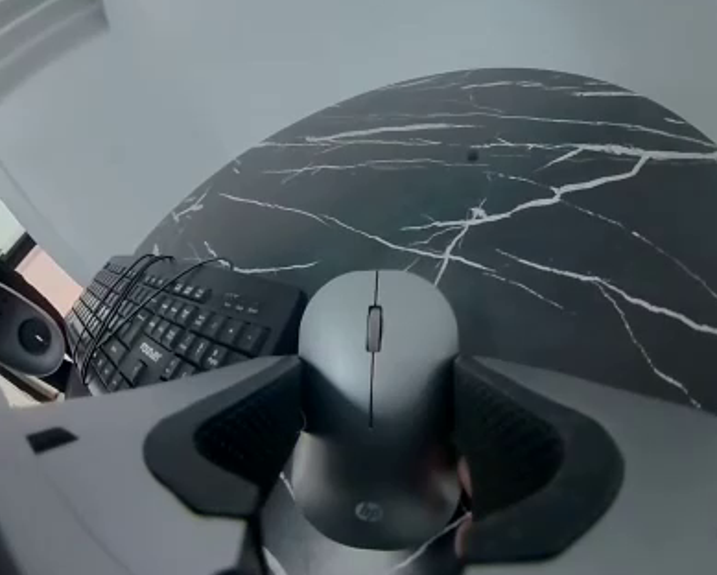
Compare the depth of the black keyboard seen at (174, 319) and point (408, 135); which is closer to the camera? Answer: I'd say the black keyboard seen at (174, 319).
What distance separates the black marble round table seen at (574, 216) from the camera in cm? A rough figure will do. Answer: I'd say 15 centimeters.
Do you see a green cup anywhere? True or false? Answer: False
i need the depth for the grey mouse
Answer in cm. A rough figure will do. Answer: Around 9 centimeters.
